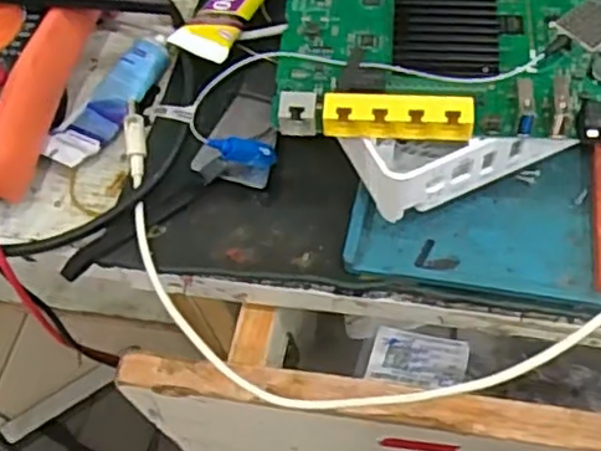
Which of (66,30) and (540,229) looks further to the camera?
(66,30)

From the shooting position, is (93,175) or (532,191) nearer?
(532,191)

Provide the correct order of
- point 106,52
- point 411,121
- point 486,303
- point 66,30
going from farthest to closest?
point 106,52 → point 66,30 → point 486,303 → point 411,121

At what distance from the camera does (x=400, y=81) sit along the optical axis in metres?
0.308

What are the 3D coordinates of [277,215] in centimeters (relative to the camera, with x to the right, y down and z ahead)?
(-1.0, -0.5, 35.0)

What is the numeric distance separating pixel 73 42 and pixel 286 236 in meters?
0.143

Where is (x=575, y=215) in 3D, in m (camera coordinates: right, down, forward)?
(0.117, -0.004, 0.323)

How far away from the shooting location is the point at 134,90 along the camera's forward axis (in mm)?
395

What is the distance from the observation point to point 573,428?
0.312 m

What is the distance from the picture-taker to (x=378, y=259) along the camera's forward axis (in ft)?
1.061

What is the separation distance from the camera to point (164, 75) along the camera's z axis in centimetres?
40.2

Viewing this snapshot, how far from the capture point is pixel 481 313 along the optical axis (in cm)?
32.3

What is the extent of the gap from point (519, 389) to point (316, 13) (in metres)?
0.210

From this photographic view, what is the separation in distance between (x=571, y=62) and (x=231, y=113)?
0.159m

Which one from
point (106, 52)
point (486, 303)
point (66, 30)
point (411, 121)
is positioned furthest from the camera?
point (106, 52)

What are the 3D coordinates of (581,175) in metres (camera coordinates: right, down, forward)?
(0.122, -0.021, 0.331)

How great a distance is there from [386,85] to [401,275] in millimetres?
78

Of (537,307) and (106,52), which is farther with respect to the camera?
(106,52)

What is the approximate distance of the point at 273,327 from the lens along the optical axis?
0.359 m

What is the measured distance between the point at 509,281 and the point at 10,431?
557 millimetres

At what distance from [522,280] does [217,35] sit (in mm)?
182

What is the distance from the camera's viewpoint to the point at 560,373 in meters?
0.386

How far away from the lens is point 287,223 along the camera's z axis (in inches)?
13.65
